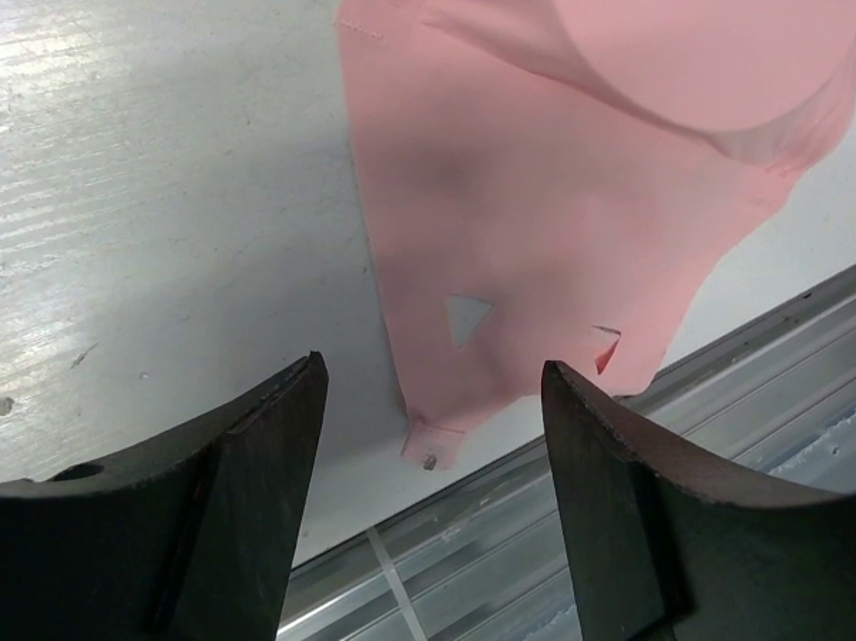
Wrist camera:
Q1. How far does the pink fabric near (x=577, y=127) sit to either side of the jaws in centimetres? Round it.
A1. Right 4cm.

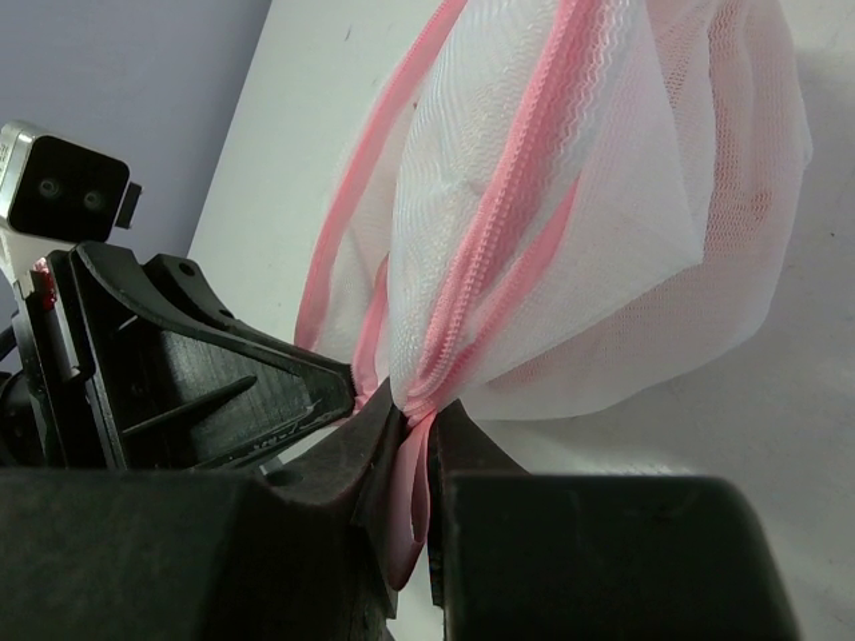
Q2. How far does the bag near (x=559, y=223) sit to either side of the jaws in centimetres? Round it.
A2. Right 3cm.

